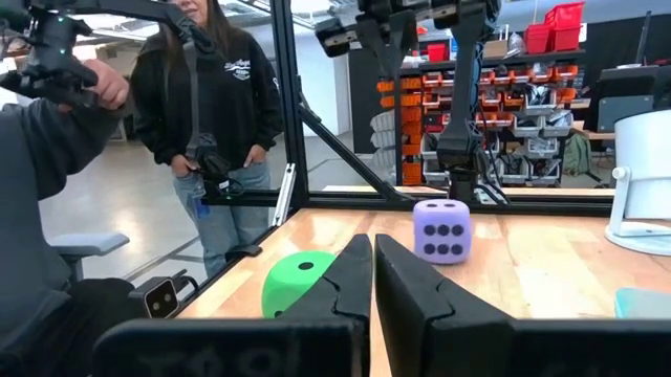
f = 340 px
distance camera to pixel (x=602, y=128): 1801 millimeters
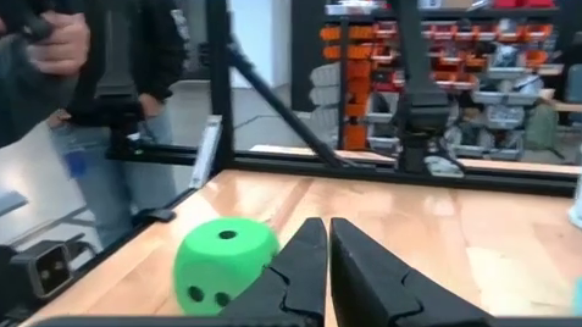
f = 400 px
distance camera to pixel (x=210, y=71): 726 millimeters
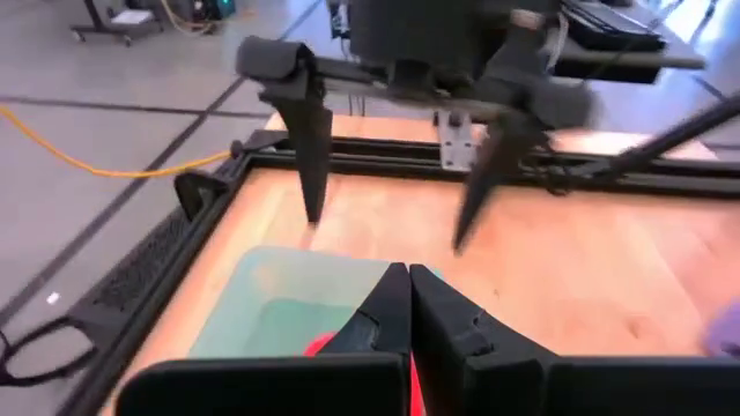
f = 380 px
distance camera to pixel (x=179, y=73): 3159 millimeters
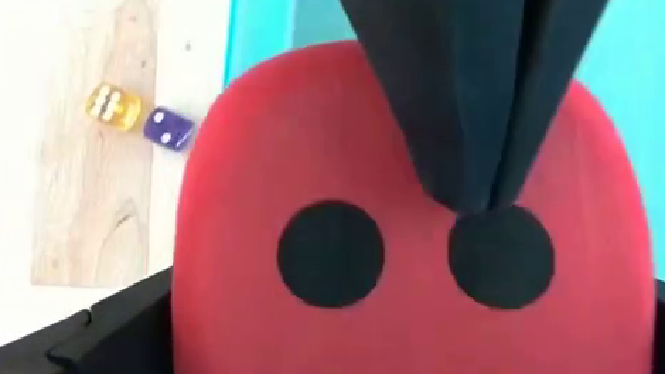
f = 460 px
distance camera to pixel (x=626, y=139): 187 millimeters
